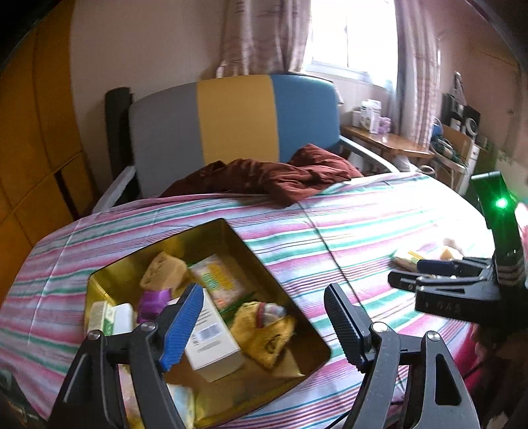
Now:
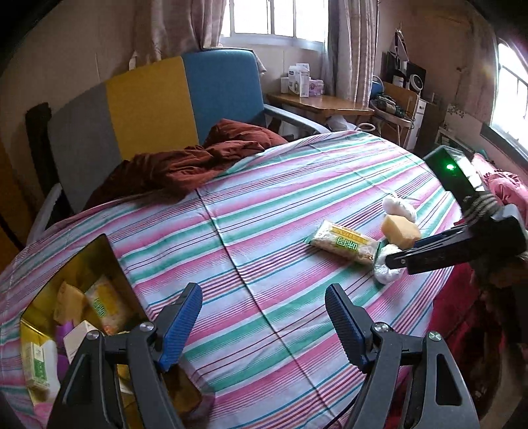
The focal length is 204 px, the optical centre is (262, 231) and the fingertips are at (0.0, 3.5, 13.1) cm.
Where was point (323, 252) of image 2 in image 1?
[400, 268]
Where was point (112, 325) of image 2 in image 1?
[225, 299]
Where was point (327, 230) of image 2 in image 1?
[404, 251]
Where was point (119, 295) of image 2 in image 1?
[234, 274]
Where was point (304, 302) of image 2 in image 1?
[388, 300]
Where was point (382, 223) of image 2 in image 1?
[441, 252]
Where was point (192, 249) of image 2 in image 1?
[302, 248]
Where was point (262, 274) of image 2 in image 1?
[359, 275]
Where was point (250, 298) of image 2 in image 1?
[351, 292]
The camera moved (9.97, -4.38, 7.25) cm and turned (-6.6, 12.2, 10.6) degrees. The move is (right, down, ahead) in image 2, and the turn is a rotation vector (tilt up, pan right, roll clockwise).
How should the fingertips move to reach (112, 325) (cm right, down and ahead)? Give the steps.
Match in image 1: (225, 299)
Lens distortion: too large to triangulate
Estimated depth ≈ 18.2 cm
Right of the camera ≈ -18.8 cm
Down from the camera ≈ 11.8 cm
From the fingertips = (right, down, depth) − fingertips = (-18.8, 11.8, 18.2) − (0.0, 3.5, 13.1) = (-18.8, 8.3, 5.1) cm
Would closing now pinch that exact spot? no
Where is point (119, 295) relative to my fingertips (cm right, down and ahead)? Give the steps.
Match in image 1: (234, 274)
Lens distortion: too large to triangulate
Estimated depth ≈ 21.7 cm
Right of the camera ≈ -19.6 cm
Down from the camera ≈ 8.7 cm
From the fingertips = (right, down, depth) − fingertips = (-19.6, 8.7, 21.7) − (0.0, 3.5, 13.1) = (-19.6, 5.2, 8.6) cm
Would closing now pinch that exact spot? no
